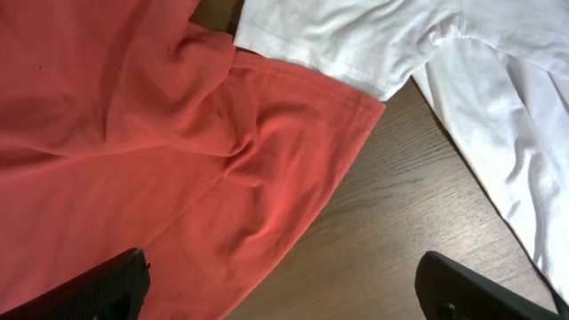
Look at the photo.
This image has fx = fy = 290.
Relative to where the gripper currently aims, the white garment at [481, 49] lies 6.7 in right and 2.2 in up.
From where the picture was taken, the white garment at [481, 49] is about 9.7 in away.
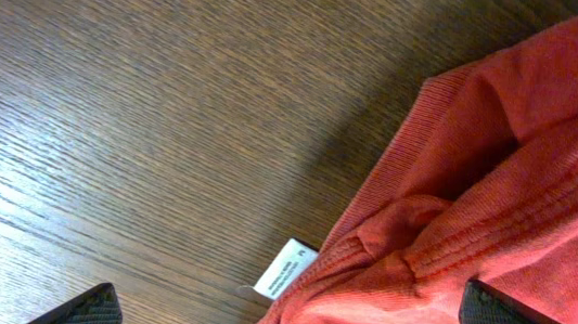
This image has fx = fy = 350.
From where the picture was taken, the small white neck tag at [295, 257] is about 6.0 in away.
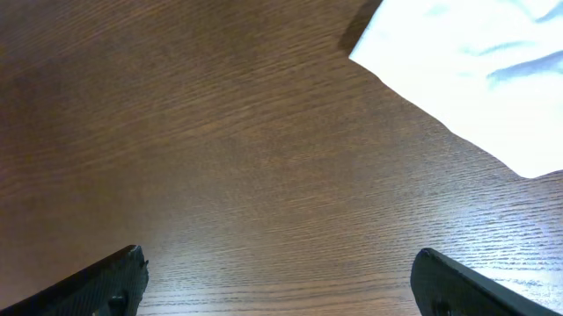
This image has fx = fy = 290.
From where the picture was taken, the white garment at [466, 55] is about 6.8 in away.
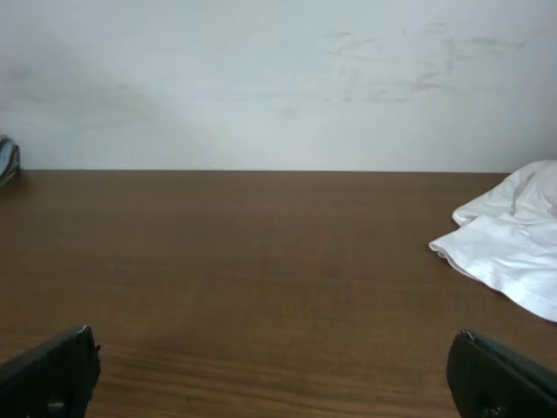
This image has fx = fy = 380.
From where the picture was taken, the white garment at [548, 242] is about 15.8 in away.
